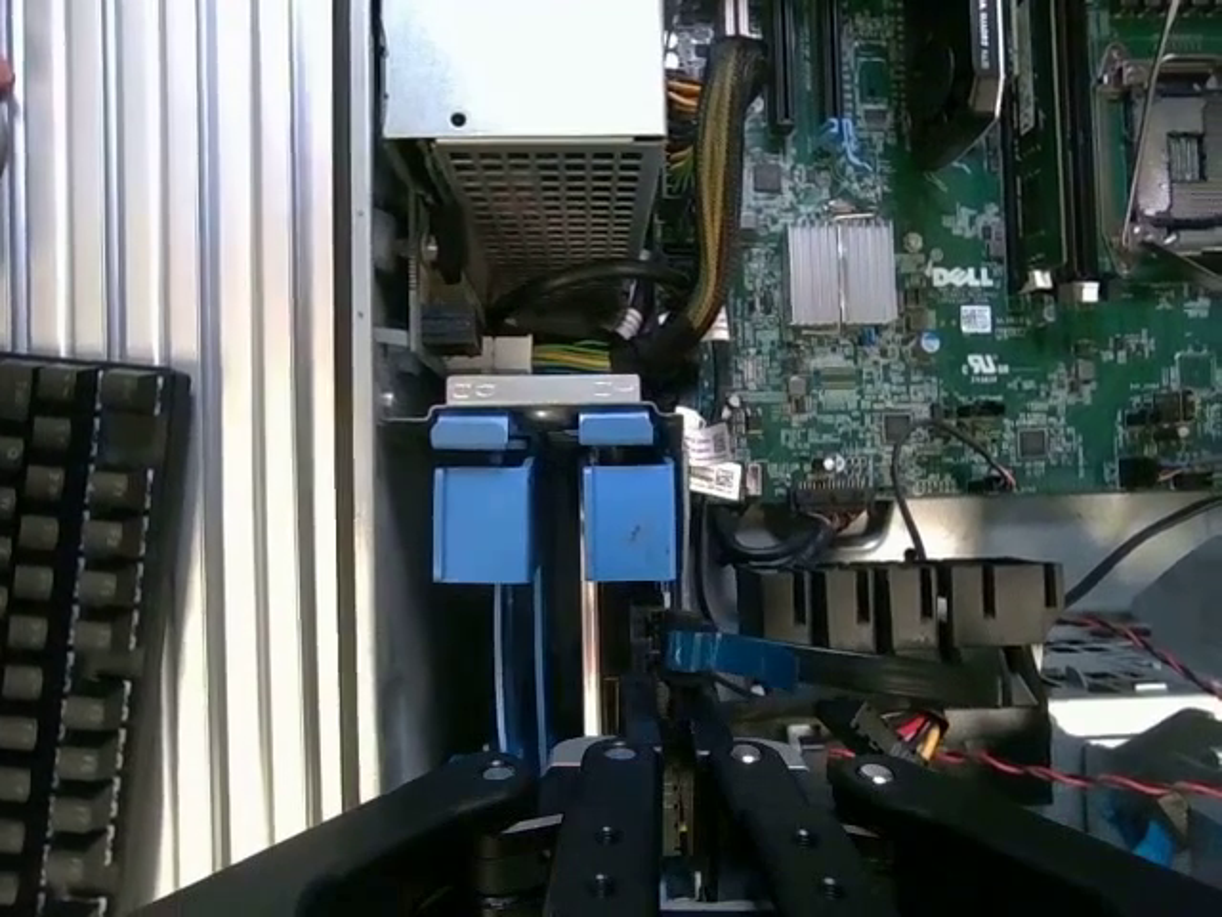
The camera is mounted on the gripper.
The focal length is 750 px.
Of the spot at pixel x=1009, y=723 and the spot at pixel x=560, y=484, the spot at pixel x=560, y=484 is higher.
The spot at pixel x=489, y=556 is 15.7 centimetres above the table.
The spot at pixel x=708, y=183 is 9.6 centimetres above the table.
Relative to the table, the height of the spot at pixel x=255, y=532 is 0.0 centimetres.
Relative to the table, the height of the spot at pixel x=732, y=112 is 9.7 centimetres.
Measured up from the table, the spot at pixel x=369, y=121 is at 16.8 centimetres.
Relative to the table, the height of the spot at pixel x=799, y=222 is 1.8 centimetres.
